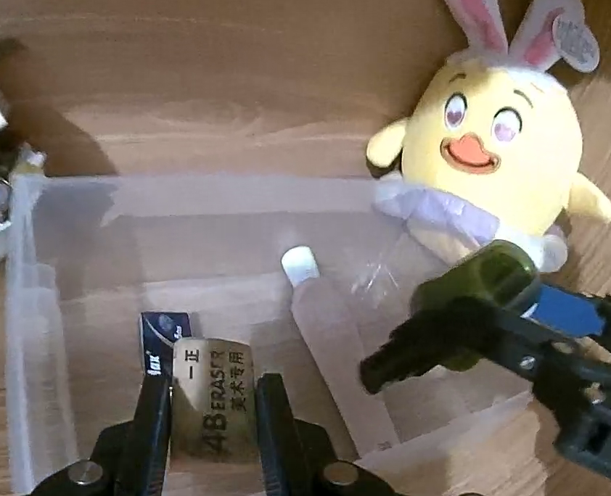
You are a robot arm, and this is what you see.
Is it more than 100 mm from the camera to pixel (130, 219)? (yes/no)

Yes.

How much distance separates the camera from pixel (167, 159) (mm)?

319 mm.

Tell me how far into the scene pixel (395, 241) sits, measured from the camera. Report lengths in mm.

333 mm.

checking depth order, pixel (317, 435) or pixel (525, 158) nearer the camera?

Pixel (317, 435).

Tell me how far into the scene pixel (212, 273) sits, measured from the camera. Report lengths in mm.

272 mm.

